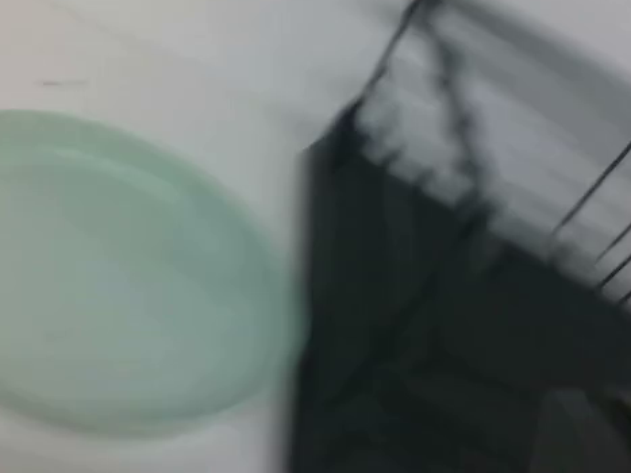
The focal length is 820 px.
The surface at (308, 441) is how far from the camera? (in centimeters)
35.8
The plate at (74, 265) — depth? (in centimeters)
37.2
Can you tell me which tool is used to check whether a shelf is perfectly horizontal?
A spirit level
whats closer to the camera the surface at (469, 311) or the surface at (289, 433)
surface at (289, 433)
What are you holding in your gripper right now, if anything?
Nothing that can be seen
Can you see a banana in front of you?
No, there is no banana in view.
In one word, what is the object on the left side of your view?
Plate
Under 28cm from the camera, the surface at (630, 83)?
No
